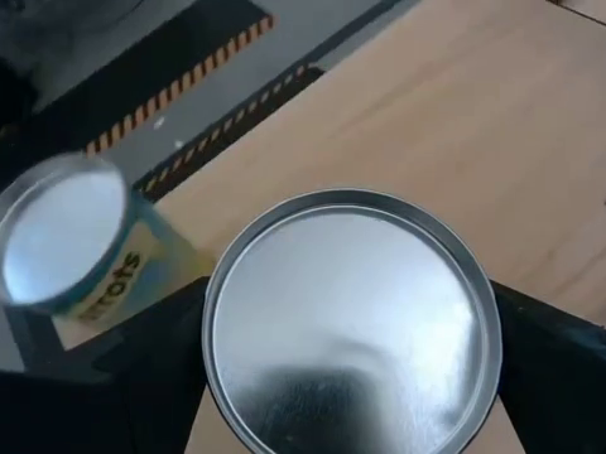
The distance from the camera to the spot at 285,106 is 0.300 m.
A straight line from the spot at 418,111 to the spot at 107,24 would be 2.420 m long.
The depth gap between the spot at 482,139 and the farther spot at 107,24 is 1.932 m.
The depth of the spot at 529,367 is 0.081 m.
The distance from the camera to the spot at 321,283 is 0.098 m.
